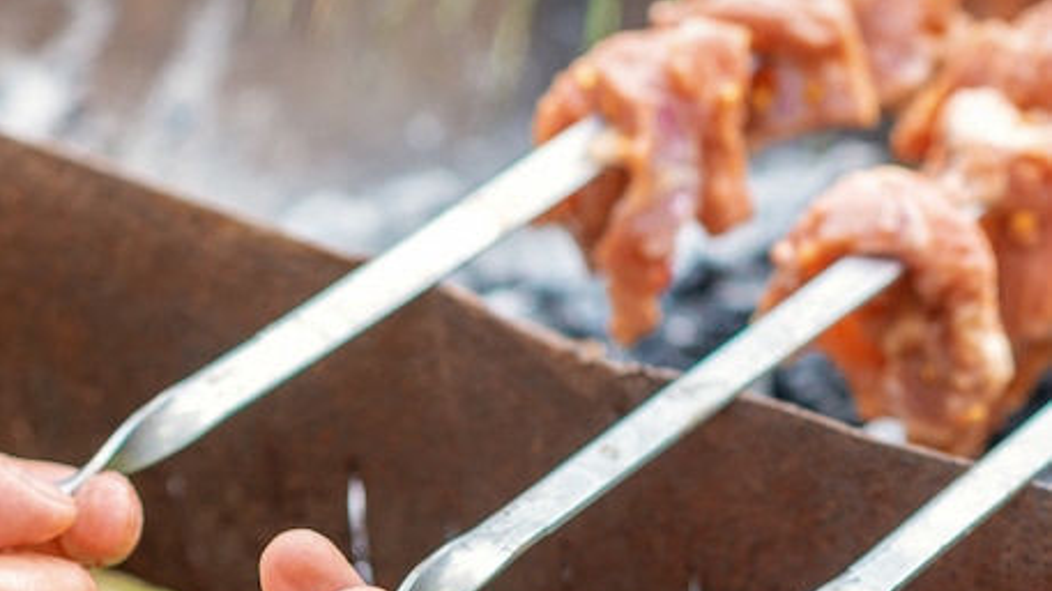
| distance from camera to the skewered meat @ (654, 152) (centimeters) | 66.3 |
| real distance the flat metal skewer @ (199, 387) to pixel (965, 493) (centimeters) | 13.9 |
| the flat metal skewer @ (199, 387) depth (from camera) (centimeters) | 52.2 |
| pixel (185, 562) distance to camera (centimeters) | 64.5 |
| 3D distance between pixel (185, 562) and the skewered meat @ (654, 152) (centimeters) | 14.4 |
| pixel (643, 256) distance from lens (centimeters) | 67.4 |
